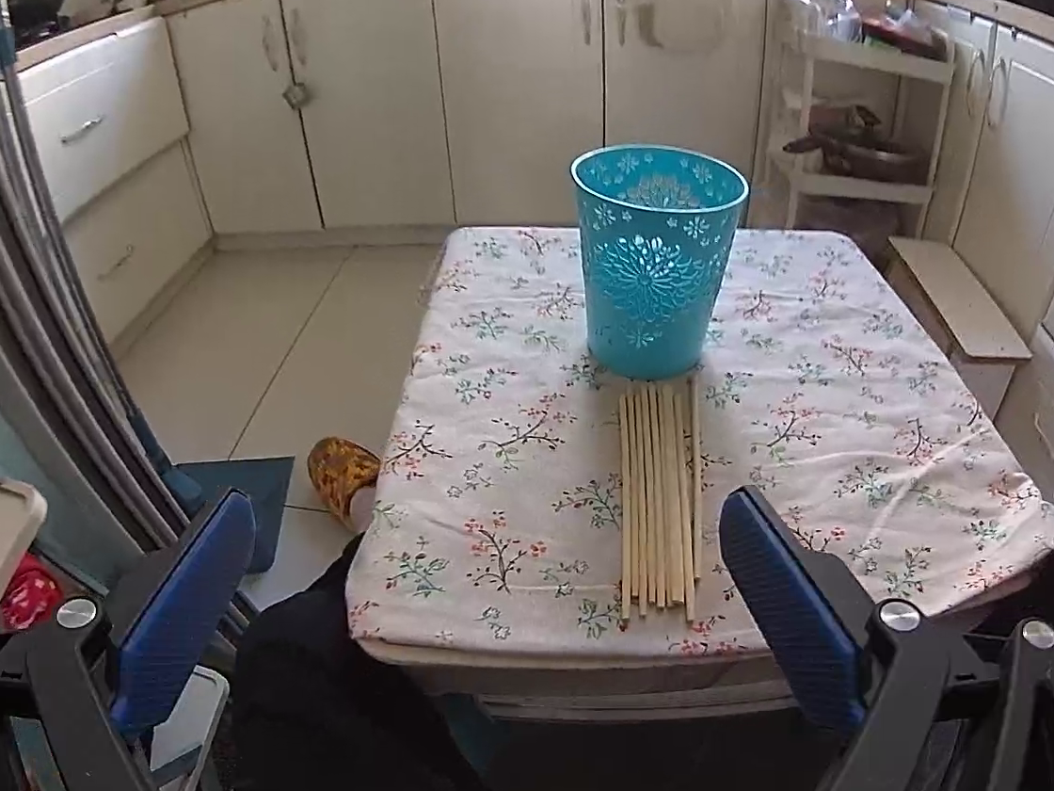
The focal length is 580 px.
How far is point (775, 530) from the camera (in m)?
0.089
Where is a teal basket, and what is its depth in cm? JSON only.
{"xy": [657, 211], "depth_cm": 36.1}
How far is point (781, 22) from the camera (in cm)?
98.5
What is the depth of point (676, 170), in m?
0.458
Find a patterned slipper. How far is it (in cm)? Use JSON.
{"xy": [343, 466], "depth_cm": 87.6}
